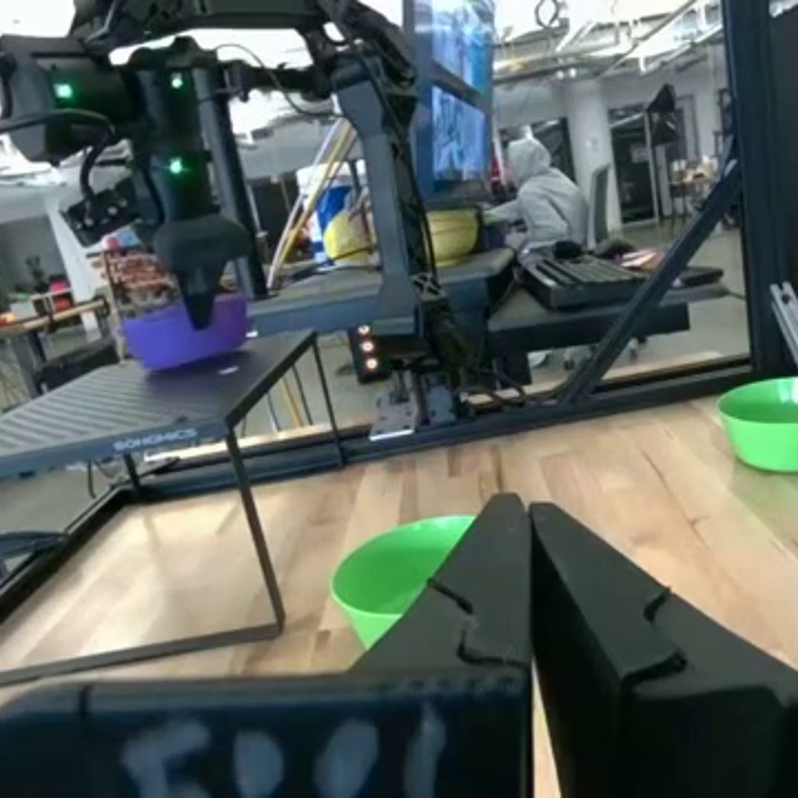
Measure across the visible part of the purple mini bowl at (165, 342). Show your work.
True size ≈ 10.5 cm
Edge pixels: (130, 348), (247, 315)
Size in pixels = √((247 - 130)² + (348 - 315)²) = 122 px
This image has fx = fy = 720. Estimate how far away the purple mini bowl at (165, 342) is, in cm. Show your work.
Distance from the camera = focal length × true size / size in pixels = 720 × 10.5 / 122 = 62.0 cm
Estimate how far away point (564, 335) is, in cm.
96.5
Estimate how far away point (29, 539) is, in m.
0.65
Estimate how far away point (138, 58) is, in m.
0.50
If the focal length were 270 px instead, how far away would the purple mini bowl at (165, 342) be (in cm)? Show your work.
Distance from the camera = focal length × true size / size in pixels = 270 × 10.5 / 122 = 23.2 cm
